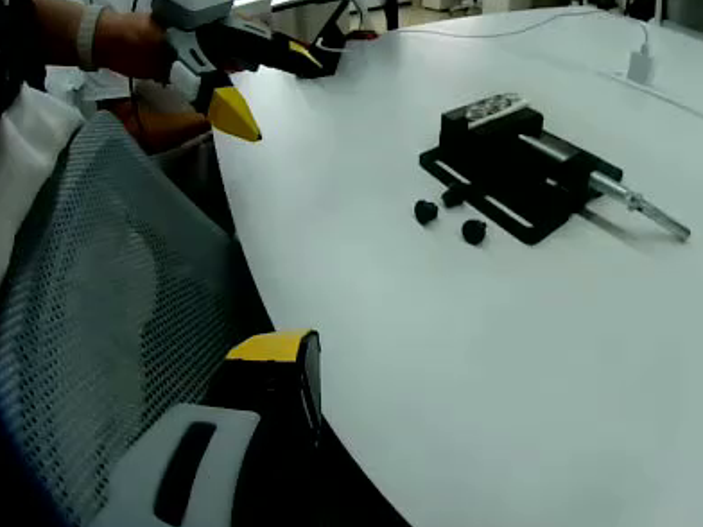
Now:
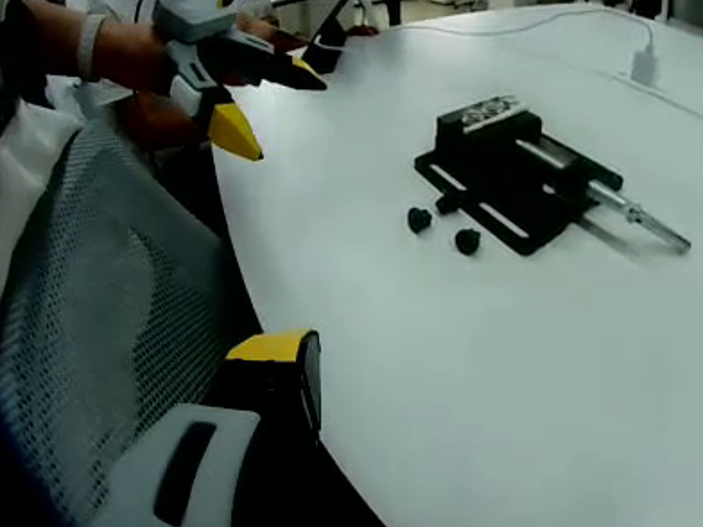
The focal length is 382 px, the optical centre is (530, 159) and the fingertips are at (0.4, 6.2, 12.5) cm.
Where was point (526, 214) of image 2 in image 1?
[530, 205]
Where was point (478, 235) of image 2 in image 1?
[484, 225]
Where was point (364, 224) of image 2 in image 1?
[370, 218]
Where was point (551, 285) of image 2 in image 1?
[556, 276]
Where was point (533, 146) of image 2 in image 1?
[535, 140]
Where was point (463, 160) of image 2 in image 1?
[467, 155]
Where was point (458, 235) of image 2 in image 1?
[464, 226]
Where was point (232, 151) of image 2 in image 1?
[231, 133]
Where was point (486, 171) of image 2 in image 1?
[490, 165]
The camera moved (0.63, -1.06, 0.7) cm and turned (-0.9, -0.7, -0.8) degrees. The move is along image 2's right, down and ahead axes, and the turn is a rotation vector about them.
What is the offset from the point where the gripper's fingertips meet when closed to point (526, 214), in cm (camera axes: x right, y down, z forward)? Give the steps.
Match in image 1: (530, 205)
Lens distortion: small
Corrected for the turn = (530, 205) rotated by (0.9, 0.7, 0.8) degrees = (534, 199)
Shift in y = 199 - 214 = -15 px
Pixels from centre = 199 - 159 = 40 px
Depth = (focal length × move down - pixels from centre × move ahead) / shift = (382 × (-1.06) - 40 × 0.7) / (-15) = (-404.92 - 28) / (-15) = -432.92 / (-15) = 28.9 cm
Right of the camera = (x - centre x) × depth / focal length = (526 - 530) × 28.9 / 382 = -0.3 cm
Down from the camera = (y - centre y) × depth / focal length = (214 - 159) × 28.9 / 382 = 4.2 cm
Offset = (right, down, depth) - fingertips = (-0.3, 4.2, 28.9) - (0.4, 6.2, 12.5) = (-0.7, -2.0, 16.4) cm
Would the fingertips close on that exact spot? no
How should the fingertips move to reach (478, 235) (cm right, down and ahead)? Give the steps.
Match in image 1: (484, 225)
Lens distortion: small
Corrected for the turn = (484, 225) rotated by (0.9, 0.7, 0.8) degrees = (488, 218)
Shift in y = 218 - 235 = -17 px
Pixels from centre = 218 - 159 = 59 px
Depth = (focal length × move down - pixels from centre × move ahead) / shift = (382 × (-1.06) - 59 × 0.7) / (-17) = (-404.92 - 41.3) / (-17) = -446.22 / (-17) = 26.2 cm
Right of the camera = (x - centre x) × depth / focal length = (478 - 530) × 26.2 / 382 = -3.6 cm
Down from the camera = (y - centre y) × depth / focal length = (235 - 159) × 26.2 / 382 = 5.2 cm
Offset = (right, down, depth) - fingertips = (-3.6, 5.2, 26.2) - (0.4, 6.2, 12.5) = (-4.0, -1.0, 13.7) cm
Would the fingertips close on that exact spot? no
